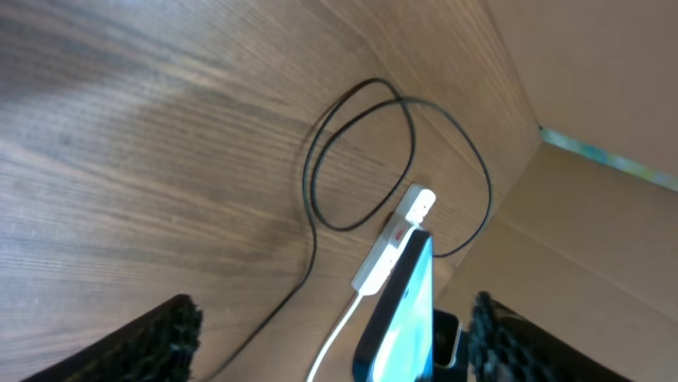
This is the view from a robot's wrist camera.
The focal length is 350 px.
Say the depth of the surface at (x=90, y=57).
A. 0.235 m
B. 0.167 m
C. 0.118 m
A. 0.235 m
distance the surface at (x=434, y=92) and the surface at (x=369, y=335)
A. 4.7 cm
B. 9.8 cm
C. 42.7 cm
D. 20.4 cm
C. 42.7 cm
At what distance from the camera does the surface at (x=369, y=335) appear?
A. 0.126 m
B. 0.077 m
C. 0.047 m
A. 0.126 m
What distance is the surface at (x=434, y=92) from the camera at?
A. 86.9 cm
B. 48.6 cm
B. 48.6 cm
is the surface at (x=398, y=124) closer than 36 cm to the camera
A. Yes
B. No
B. No
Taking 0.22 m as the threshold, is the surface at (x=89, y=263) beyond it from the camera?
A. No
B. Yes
B. Yes
